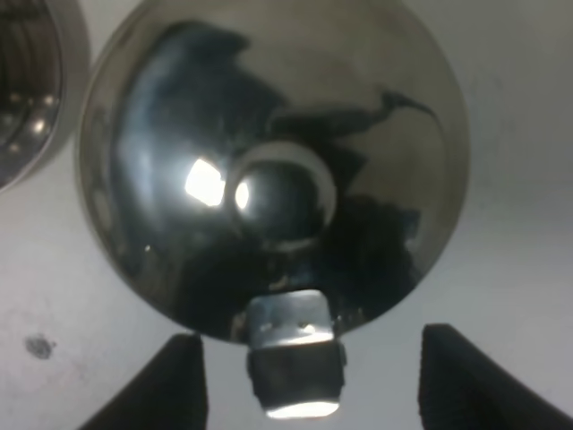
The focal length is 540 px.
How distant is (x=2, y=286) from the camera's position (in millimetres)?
211

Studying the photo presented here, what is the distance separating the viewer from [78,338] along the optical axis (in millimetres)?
215

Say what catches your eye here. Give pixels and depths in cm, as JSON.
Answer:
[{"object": "loop handle", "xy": [295, 354], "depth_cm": 11.1}]

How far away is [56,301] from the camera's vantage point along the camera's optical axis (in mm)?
213

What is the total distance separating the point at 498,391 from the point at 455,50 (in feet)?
0.484

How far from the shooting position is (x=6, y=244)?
209 millimetres

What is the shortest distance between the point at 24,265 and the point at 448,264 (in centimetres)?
16.4

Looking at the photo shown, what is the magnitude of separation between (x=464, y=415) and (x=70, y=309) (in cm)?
16.2

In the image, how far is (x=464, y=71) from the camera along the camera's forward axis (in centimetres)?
20.7

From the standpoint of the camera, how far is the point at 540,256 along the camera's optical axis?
21.8cm

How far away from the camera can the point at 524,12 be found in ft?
0.670

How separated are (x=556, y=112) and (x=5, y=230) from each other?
0.213 m

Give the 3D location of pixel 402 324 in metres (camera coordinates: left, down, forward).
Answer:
(-0.046, 0.043, 0.220)

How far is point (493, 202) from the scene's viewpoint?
21.5 cm

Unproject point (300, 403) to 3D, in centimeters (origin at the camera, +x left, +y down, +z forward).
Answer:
(-0.2, 3.8, 11.2)
